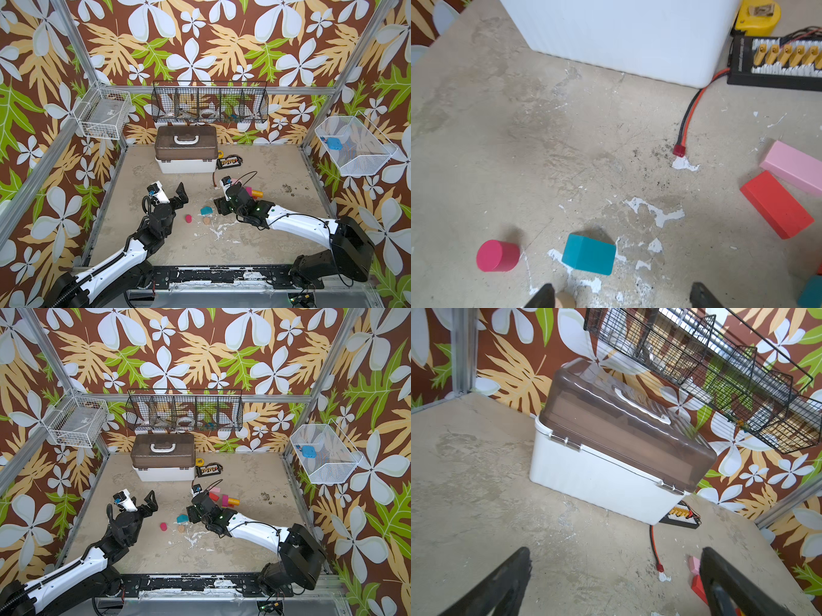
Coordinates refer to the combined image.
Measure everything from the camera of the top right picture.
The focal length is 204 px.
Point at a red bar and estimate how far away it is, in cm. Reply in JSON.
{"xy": [776, 204], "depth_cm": 20.2}
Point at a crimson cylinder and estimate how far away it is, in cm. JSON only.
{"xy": [497, 255], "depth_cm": 21.1}
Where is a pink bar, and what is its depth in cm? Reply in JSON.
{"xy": [798, 168], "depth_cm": 21.1}
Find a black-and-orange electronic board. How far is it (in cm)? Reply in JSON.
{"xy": [790, 62], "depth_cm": 25.9}
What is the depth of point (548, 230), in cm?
24.4
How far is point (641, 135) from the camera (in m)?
0.270
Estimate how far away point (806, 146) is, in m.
0.232
